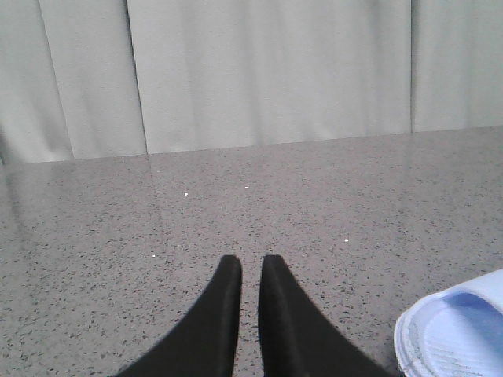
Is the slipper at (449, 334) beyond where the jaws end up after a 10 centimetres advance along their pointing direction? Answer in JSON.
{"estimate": false}

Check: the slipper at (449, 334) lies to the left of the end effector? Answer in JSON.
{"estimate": false}

